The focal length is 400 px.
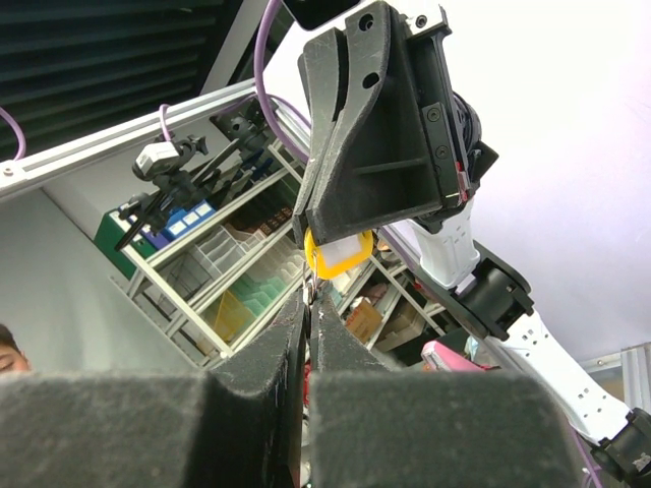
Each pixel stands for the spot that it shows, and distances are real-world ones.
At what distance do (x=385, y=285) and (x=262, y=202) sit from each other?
109.7 centimetres

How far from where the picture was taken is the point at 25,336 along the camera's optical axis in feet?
6.783

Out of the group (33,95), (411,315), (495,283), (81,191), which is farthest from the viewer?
(411,315)

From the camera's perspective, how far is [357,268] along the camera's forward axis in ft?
9.496

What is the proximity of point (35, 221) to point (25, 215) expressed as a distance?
0.061 m

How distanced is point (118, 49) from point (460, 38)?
7.779 ft

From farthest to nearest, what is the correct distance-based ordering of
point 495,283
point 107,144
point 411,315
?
1. point 411,315
2. point 107,144
3. point 495,283

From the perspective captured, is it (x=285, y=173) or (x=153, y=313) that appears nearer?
(x=153, y=313)

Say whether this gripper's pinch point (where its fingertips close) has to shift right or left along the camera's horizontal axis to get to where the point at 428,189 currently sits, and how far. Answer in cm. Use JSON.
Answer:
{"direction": "right", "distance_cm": 5.4}

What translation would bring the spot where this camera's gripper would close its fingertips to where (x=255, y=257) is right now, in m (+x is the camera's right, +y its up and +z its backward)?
(-0.434, -0.050, -2.281)

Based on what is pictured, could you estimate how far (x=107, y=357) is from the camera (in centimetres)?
221.3

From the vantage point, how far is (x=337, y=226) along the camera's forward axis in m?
0.143

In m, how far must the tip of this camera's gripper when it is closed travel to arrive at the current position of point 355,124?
0.073

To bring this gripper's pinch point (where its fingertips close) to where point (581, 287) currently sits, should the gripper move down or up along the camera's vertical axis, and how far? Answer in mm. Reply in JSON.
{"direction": "down", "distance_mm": 60}

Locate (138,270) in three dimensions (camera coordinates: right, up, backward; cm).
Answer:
(-96.9, -12.7, -203.2)

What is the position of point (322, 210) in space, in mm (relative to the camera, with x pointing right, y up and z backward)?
(-2, 12, -140)

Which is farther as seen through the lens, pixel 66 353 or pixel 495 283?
pixel 66 353

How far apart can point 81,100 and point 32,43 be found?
45.1 cm

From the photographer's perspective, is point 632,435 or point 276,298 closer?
point 632,435

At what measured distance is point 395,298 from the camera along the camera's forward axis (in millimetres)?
2979

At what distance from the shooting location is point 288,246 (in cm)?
277.2

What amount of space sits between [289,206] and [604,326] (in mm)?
2309

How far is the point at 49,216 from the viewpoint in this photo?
2.439 meters

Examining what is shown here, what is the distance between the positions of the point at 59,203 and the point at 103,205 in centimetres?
35.5

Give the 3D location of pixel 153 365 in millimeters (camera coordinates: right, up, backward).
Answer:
(-1024, -697, -2319)

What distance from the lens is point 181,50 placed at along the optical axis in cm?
282.4

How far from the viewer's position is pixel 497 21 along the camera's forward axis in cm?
60.2
